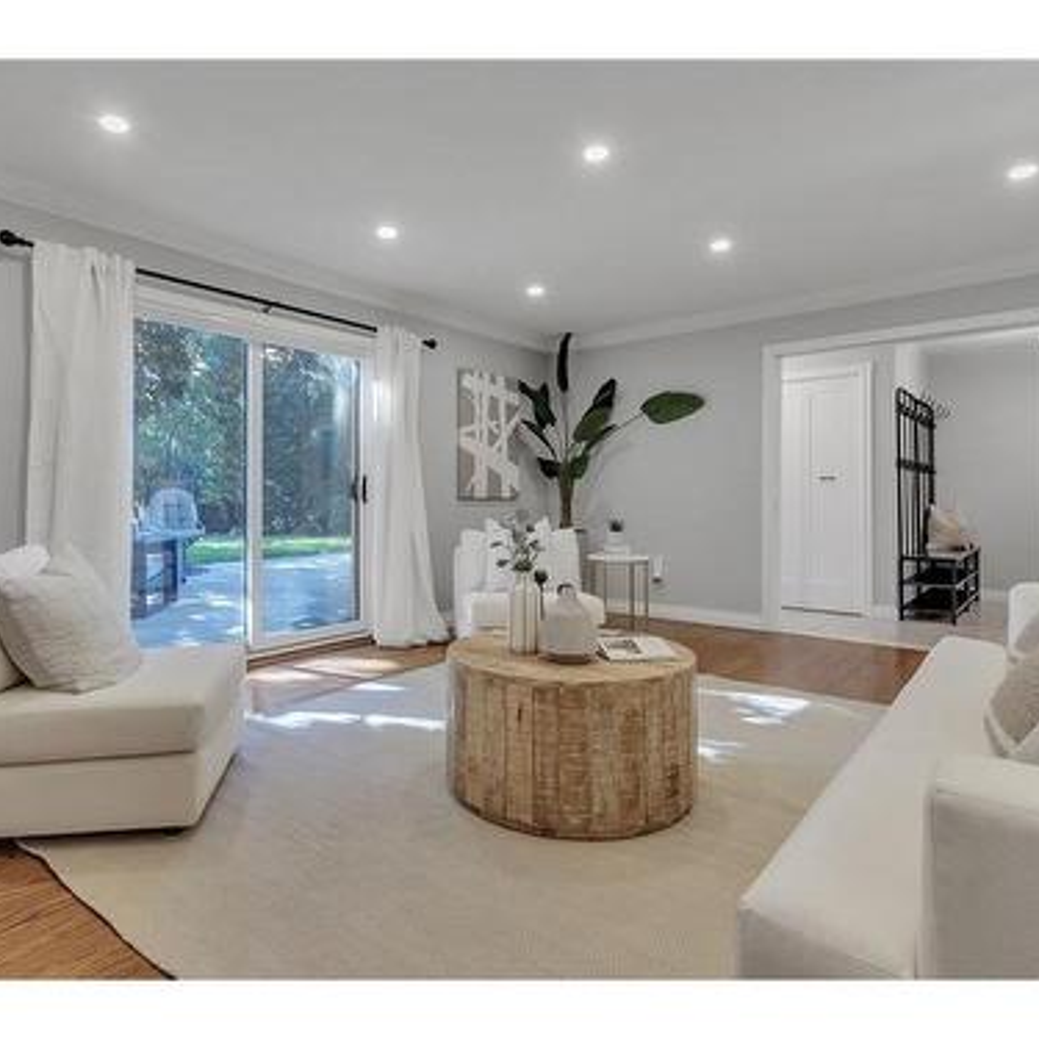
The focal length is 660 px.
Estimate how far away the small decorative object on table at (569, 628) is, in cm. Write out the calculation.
Opposite edges: (569, 584), (569, 663)
Actual span ≈ 24.5 cm
Span in the image = 663 − 584 = 79 px
Distance from the camera = focal length × actual span ÷ span in the image = 660 × 24.5 ÷ 79 = 204.7 cm
